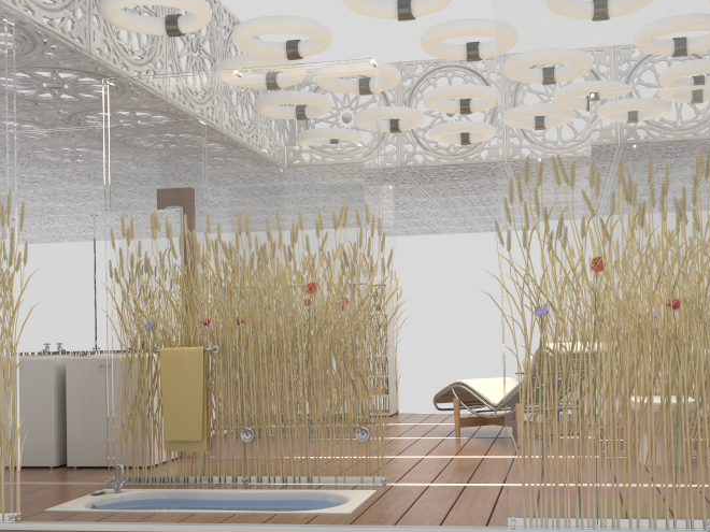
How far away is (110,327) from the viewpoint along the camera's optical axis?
20.2ft

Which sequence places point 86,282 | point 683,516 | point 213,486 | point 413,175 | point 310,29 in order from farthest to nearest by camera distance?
1. point 413,175
2. point 86,282
3. point 310,29
4. point 213,486
5. point 683,516

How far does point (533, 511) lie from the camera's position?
4.30 metres

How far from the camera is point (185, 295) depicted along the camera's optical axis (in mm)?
6064

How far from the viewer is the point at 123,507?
5.47 meters

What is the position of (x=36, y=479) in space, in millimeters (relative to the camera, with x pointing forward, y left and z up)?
(6399, 2122, -1427)

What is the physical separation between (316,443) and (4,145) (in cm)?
245

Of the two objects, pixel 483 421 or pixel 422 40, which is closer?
pixel 422 40

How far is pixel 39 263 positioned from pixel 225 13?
3021 mm

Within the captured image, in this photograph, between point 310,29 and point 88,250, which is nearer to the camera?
point 310,29

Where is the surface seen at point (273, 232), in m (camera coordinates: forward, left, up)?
(5.96, 0.50, 0.21)

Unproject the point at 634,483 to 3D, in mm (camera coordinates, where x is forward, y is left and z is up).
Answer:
(4210, -1255, -977)

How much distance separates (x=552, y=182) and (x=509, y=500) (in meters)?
1.48

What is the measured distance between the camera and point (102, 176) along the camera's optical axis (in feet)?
25.0

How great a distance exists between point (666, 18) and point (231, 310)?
3.09m

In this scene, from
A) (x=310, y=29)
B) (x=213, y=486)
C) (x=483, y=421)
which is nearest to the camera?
(x=213, y=486)

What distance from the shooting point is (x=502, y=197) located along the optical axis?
4.42m

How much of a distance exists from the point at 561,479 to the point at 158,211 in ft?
10.4

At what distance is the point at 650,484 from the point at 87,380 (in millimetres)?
4238

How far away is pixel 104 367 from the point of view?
22.6ft

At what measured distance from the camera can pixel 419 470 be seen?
6.30 metres

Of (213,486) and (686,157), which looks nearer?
(686,157)

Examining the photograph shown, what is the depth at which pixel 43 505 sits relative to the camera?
212 inches
